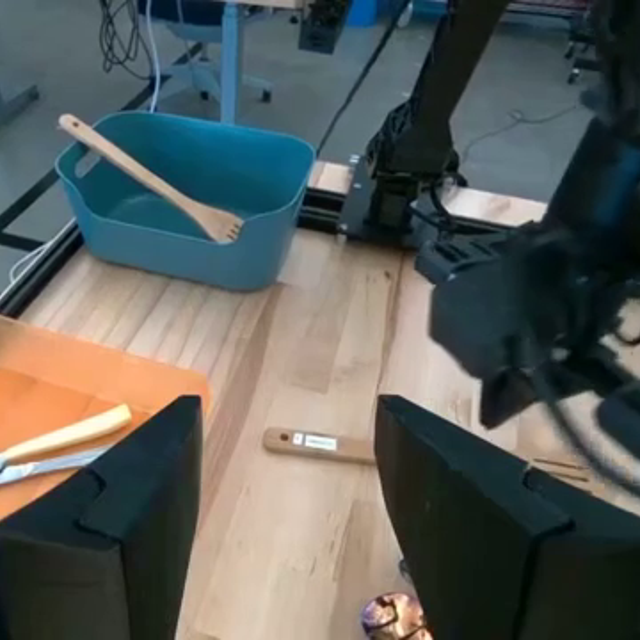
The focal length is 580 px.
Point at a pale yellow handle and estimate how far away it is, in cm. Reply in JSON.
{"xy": [98, 425], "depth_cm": 50.9}
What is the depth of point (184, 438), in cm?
8.6
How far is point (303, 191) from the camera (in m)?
0.637
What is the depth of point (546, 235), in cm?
29.6
